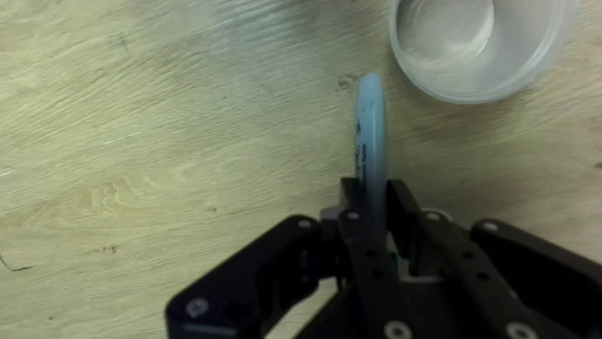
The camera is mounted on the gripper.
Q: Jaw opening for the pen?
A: About 14 mm.
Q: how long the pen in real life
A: About 66 mm.
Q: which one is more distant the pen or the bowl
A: The bowl.
